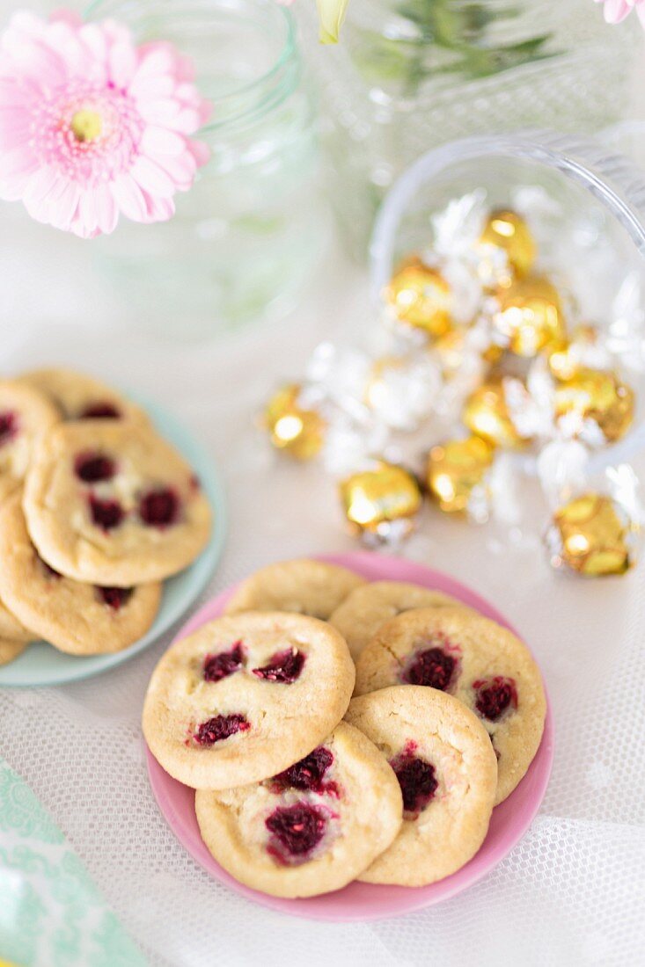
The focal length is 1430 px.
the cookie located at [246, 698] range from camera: 449 millimeters.
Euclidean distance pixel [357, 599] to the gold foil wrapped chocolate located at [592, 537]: 86 millimeters.
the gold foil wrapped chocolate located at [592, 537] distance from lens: 498 millimeters.
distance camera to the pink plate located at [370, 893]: 428 millimeters.
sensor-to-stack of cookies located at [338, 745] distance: 434 millimeters.
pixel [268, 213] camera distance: 595 millimeters.
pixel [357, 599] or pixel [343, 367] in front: Pixel [357, 599].
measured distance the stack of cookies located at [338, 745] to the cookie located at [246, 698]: 35 millimeters.
